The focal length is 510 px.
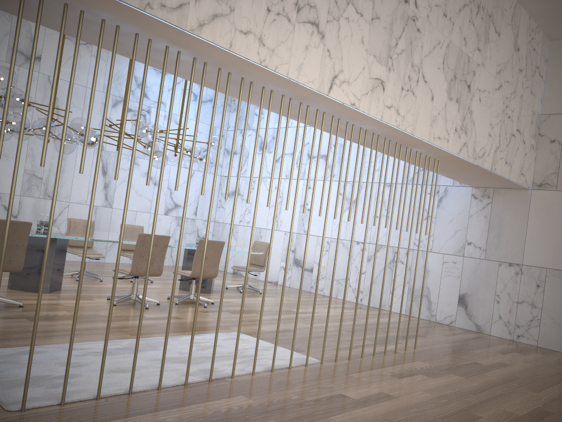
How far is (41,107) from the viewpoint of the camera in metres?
10.5

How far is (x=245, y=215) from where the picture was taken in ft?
43.0

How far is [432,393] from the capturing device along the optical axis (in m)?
4.67

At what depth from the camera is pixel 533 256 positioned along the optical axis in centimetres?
831

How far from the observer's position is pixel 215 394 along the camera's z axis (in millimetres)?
3837

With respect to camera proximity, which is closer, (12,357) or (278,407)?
(278,407)

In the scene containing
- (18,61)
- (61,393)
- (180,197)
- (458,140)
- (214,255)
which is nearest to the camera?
(61,393)

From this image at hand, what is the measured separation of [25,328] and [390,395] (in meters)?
3.52

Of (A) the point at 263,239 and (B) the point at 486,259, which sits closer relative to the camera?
(B) the point at 486,259

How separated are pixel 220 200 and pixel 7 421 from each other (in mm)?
11029

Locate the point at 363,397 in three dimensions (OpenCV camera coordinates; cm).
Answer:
(69, 155, 427)

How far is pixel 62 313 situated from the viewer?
593cm

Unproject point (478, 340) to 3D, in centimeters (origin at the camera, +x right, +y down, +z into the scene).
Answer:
(305, 200, 790)

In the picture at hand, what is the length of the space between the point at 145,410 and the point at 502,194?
7.33m

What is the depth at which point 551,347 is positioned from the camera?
26.2 feet

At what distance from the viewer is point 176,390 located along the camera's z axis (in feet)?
12.6

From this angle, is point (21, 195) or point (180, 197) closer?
point (21, 195)

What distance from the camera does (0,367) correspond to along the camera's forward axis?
12.4 ft

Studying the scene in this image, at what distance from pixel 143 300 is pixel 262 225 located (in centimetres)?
907

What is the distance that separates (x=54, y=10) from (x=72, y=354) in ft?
8.80

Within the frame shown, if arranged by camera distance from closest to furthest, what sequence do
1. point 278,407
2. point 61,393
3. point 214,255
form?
point 61,393, point 278,407, point 214,255

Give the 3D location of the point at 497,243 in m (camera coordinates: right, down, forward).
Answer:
(3.69, 0.55, 8.73)

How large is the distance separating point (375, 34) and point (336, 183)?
21.0 ft
